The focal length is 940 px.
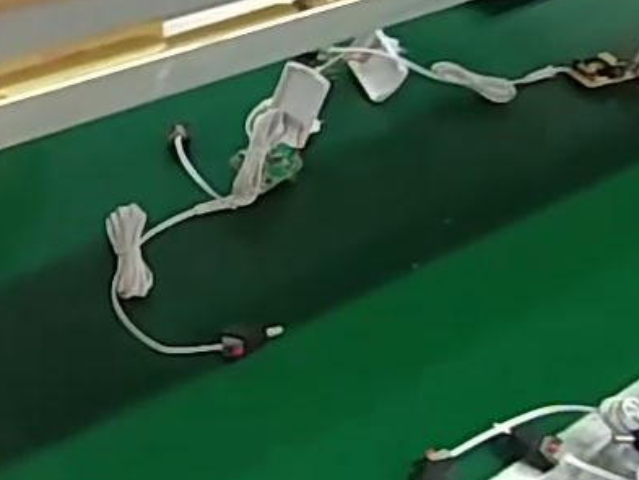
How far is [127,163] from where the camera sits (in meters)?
0.725

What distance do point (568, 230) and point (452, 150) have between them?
11.6 cm

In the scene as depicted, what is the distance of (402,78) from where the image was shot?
809mm

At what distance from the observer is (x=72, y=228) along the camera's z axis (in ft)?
2.400

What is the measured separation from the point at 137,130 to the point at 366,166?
206mm

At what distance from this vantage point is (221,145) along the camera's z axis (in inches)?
28.28

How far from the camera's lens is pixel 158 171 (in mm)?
720

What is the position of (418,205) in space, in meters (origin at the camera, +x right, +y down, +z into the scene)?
(0.081, -0.030, 0.839)

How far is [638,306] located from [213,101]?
14.08 inches

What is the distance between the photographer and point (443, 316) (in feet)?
2.248

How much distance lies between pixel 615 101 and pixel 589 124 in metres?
0.047

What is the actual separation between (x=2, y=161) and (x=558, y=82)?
1.701 feet

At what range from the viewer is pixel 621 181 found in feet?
2.936

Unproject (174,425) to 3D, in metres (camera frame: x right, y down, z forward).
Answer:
(-0.085, 0.107, 0.538)

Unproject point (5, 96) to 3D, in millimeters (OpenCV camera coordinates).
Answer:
(-53, -24, 151)

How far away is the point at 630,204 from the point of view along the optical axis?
87.1 centimetres

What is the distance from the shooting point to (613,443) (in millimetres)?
602

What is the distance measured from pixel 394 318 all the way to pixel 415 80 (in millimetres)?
248
